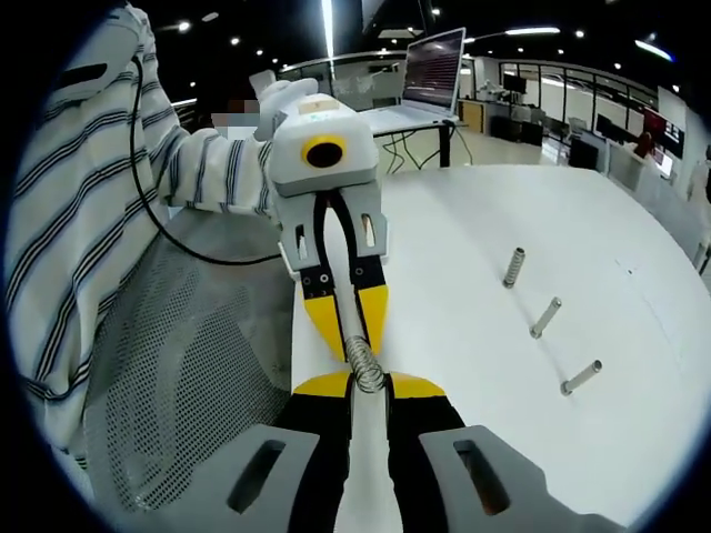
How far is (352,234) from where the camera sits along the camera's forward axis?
0.562 ft

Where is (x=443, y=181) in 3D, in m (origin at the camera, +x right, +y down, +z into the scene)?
(0.186, -0.211, 0.507)

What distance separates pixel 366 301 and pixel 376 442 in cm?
13.0

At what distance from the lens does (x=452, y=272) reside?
0.299 metres

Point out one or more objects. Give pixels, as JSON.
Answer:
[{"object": "open laptop", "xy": [433, 67]}]

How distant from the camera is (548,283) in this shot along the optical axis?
0.256 meters

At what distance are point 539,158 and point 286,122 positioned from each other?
14.419 feet

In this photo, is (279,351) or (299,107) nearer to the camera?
(299,107)

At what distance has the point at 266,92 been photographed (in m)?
0.114

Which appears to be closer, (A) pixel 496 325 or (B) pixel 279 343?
(A) pixel 496 325

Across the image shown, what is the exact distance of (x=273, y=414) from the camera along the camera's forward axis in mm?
208

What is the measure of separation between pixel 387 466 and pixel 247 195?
0.317 meters

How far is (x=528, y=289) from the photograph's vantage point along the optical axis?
0.842 ft

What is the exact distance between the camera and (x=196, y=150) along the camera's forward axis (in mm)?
205

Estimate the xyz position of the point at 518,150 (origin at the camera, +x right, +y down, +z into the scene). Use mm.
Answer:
(2676, -2107, 3074)

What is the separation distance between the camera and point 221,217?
270 millimetres

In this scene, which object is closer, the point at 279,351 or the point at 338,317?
the point at 338,317

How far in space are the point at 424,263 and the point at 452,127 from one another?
355 mm
